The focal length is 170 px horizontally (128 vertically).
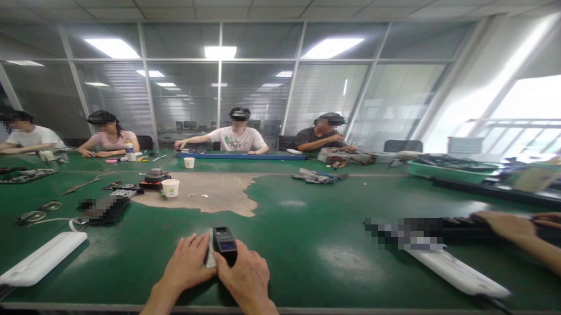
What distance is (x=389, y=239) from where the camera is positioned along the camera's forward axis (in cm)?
65.9

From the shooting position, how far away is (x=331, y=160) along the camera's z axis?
5.226 feet

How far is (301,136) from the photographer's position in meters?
2.308

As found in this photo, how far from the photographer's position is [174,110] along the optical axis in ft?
22.866

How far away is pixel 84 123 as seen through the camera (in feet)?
9.832

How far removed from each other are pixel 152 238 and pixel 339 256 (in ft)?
1.621

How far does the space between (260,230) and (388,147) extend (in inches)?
120.82

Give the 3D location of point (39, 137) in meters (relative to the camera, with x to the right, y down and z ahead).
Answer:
(-2.960, -0.408, 1.259)

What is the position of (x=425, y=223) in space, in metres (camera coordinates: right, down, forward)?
(0.424, 0.281, 0.718)

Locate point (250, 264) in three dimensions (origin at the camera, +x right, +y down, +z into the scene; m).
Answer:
(-0.050, 0.266, 0.301)

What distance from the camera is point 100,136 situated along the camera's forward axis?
133.0 centimetres

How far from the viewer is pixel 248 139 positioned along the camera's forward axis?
1.945 m

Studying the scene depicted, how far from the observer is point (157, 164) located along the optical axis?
1063mm

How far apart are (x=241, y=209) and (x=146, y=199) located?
1.300 ft

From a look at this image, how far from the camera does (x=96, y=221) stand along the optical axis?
33.9 centimetres
